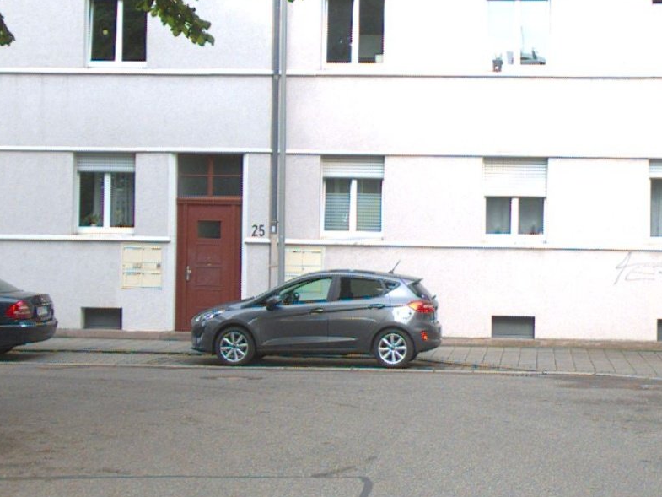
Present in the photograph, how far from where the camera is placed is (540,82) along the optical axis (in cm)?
2489

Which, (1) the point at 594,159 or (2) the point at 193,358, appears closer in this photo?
(2) the point at 193,358

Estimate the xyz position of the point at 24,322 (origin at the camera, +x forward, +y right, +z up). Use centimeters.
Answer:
(2212, -487, -113)

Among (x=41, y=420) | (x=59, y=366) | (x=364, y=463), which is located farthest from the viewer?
(x=59, y=366)

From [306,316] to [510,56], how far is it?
7108 mm

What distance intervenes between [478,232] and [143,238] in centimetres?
627

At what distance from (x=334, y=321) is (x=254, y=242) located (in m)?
4.72

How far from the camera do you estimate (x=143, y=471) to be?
34.0ft

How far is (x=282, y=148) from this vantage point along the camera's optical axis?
2406 centimetres

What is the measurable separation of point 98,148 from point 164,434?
47.0 ft

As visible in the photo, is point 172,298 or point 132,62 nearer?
point 172,298

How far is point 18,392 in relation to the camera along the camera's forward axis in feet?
54.6

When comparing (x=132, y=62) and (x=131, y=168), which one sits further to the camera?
(x=132, y=62)

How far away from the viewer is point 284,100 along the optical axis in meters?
24.2

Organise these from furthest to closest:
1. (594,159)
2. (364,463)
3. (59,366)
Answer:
(594,159) → (59,366) → (364,463)

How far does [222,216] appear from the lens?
25.9 m

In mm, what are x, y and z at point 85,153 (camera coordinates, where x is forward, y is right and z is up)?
(26068, -4598, 1714)

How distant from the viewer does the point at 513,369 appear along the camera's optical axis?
21033 millimetres

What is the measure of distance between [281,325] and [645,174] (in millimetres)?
7685

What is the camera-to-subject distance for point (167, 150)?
25788mm

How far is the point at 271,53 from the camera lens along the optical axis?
25.6m

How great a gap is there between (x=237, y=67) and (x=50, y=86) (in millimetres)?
3584

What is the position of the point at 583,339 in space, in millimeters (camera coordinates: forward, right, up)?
(24653, 4609, -1589)
